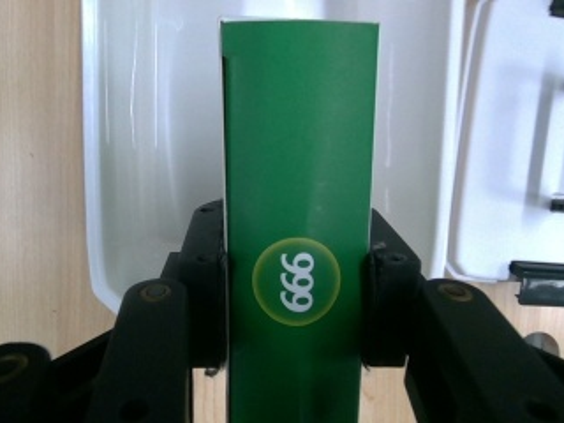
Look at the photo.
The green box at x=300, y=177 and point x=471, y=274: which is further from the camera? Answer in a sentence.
Comparing how far the green box at x=300, y=177 and point x=471, y=274 are from the camera, the farther is point x=471, y=274.

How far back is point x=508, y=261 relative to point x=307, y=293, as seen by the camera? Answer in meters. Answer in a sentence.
The distance from the camera to point x=508, y=261 minus the distance to point x=307, y=293 comes out to 0.252 meters.

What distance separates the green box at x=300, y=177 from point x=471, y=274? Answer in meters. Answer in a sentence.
Going straight from the green box at x=300, y=177 to point x=471, y=274 covers 0.304 meters.

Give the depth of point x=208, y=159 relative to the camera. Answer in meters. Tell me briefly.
Point x=208, y=159 lies at roughly 0.299 meters from the camera.

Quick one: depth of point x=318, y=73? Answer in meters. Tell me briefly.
The distance between the lens and point x=318, y=73 is 0.073 meters.

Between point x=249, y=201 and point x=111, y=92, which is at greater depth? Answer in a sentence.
Given point x=249, y=201 and point x=111, y=92, the farther one from the lens is point x=111, y=92.

